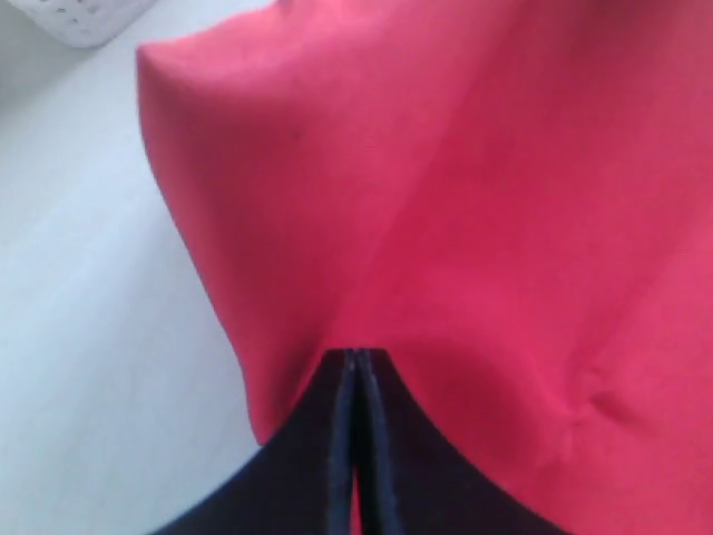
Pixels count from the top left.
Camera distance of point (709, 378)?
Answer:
17.1 centimeters
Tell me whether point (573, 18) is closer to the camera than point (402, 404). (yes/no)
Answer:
no
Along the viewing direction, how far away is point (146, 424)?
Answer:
17.7 centimeters
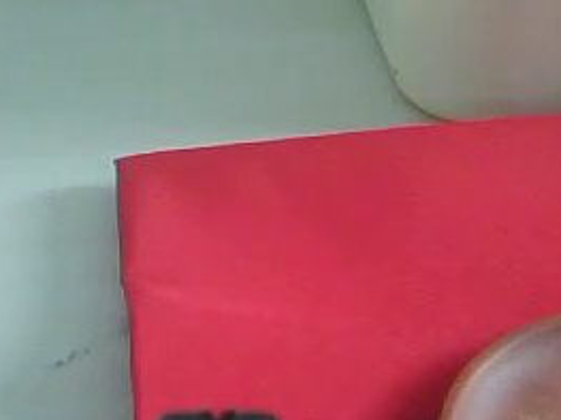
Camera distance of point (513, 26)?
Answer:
45.2 centimeters
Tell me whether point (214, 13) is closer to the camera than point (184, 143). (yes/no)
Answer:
no
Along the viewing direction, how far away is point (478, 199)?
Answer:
42.1 centimeters
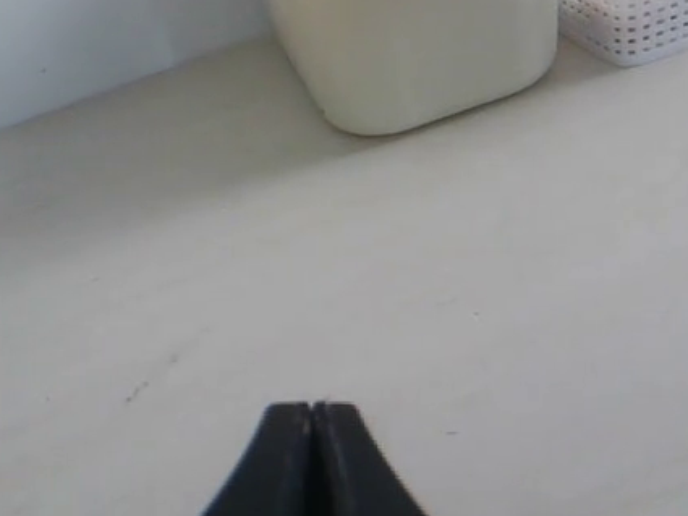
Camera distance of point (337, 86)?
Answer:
48.2 centimeters
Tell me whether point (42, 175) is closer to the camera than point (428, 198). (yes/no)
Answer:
no
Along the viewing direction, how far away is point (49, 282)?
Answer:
45.7 centimeters
